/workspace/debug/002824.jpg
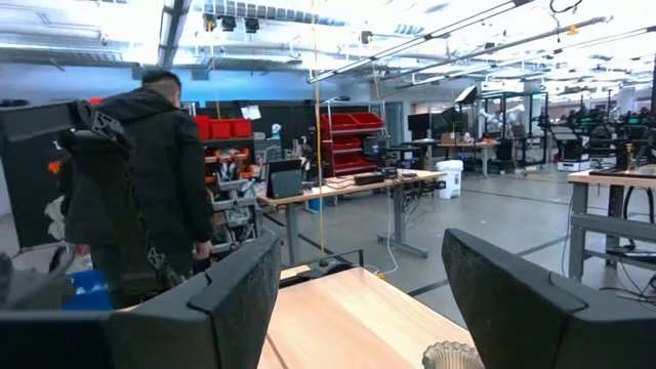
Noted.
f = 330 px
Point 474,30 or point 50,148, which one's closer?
That would be point 50,148.

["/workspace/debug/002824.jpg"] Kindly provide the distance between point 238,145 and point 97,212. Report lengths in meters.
1.34 metres or so.

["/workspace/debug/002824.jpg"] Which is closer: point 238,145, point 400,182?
point 238,145

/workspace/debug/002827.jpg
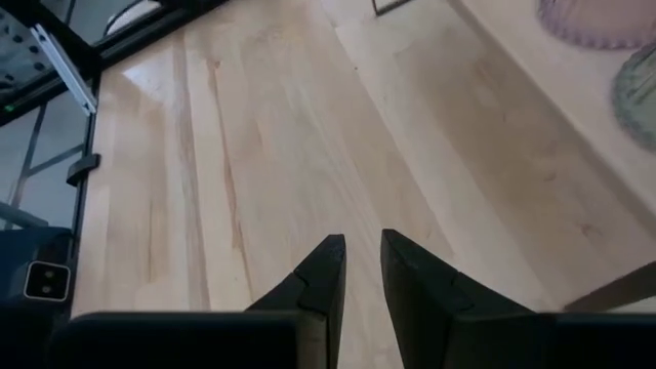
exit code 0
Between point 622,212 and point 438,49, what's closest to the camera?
Point 622,212 is nearer the lens.

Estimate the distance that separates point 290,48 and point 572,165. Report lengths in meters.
Just about 0.38 metres.

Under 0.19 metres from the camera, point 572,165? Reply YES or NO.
NO.

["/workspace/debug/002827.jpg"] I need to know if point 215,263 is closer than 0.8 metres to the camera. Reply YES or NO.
YES.

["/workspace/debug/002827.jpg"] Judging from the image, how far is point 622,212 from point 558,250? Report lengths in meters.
Roughly 0.06 metres in a straight line.

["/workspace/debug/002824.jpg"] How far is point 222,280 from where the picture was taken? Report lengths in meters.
Approximately 0.07 metres.

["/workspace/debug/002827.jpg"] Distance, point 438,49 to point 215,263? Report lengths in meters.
About 0.35 metres apart.

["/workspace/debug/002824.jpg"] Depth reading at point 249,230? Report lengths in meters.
The depth is 2.35 metres.

